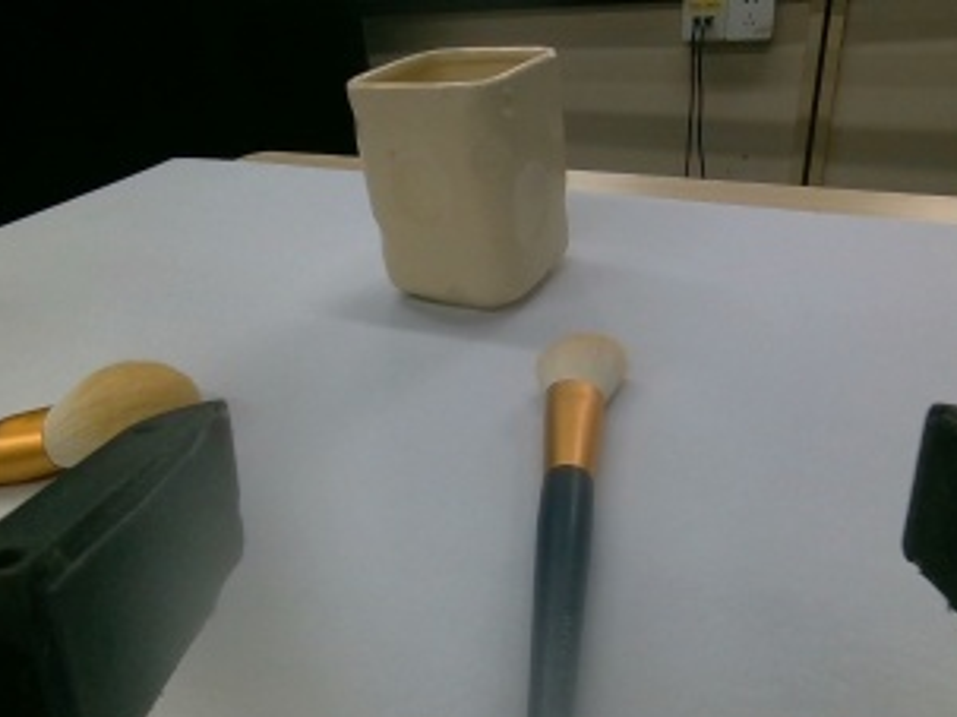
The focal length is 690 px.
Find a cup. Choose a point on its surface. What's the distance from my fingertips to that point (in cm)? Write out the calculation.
Where the fingertips would meet: at (562, 418), depth ≈ 11.2 cm
Cup: at (459, 118), depth ≈ 28.6 cm
Forward = object depth - fingertip depth = 28.6 - 11.2 = 17.4 cm
Right of the fingertips ≈ -2.9 cm
Down from the fingertips ≈ -11.5 cm
Total distance = √(forward² + right² + down²) = √(17.4² + (-2.9)² + (-11.5)²) = 21.1 cm
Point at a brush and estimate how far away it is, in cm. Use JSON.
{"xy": [42, 440], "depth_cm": 25.8}
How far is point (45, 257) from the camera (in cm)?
48.0
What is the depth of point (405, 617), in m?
0.20
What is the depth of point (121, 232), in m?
0.50
